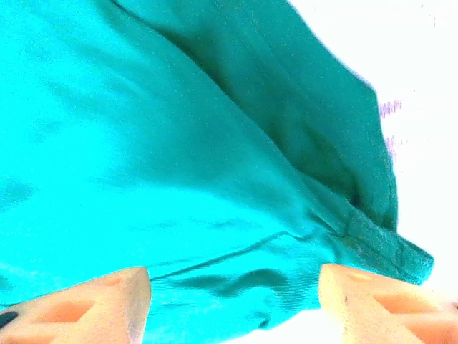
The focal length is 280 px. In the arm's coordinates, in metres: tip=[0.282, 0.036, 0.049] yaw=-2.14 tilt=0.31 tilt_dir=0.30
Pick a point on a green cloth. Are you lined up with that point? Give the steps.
Green cloth: pixel (191, 141)
Where the gripper would land: (252, 230)
Offset right in the picture ≈ -0.027 m
Offset up in the picture ≈ 0.041 m
Picture right, in the arm's axes = (cos(yaw), sin(yaw)) = (cos(-2.14), sin(-2.14)) = (-0.539, -0.842)
Picture up, in the arm's axes = (-sin(yaw), cos(yaw)) = (0.842, -0.539)
Move = offset right * picture right + offset up * picture up = -0.027 * (-0.539, -0.842) + 0.041 * (0.842, -0.539) = (0.049, 0.001) m
Target = tip + move = (0.282, 0.036) + (0.049, 0.001) = (0.331, 0.037) m
Distance to move = sqrt(0.049^2 + 0.001^2) = 0.049 m
Lined up (within 0.02 m)? 0.049 >= 0.02, so no
